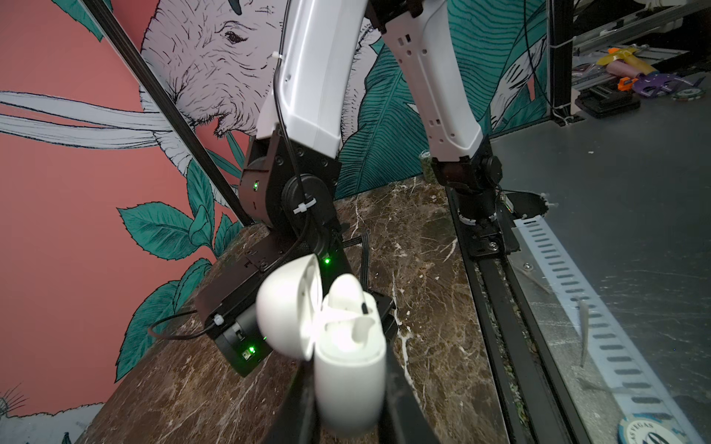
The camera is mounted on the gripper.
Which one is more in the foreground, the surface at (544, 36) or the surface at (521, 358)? The surface at (521, 358).
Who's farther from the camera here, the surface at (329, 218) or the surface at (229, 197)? The surface at (229, 197).
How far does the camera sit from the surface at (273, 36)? 64.7cm.
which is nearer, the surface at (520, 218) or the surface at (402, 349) The surface at (402, 349).
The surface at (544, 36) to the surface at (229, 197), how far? 102.2cm.
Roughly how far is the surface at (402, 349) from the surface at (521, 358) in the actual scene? 13.6cm.
